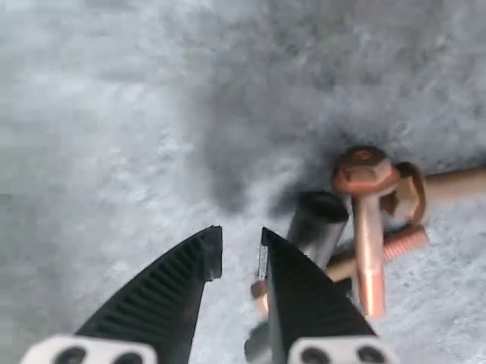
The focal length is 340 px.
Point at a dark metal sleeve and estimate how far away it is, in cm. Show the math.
Location: (321, 215)
Opposite edges: (294, 216), (340, 236)
Apparent span = √((340 - 294)² + (236 - 216)²) = 50 px
True span ≈ 1.7 cm
Distance from the camera = focal length · true span / apparent span = 340 · 1.7 / 50 = 11.6 cm
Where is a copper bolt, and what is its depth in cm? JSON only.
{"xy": [365, 174], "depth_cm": 10.2}
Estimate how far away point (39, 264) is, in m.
0.14
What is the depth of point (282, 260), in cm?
10.8
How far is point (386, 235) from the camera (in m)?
0.14
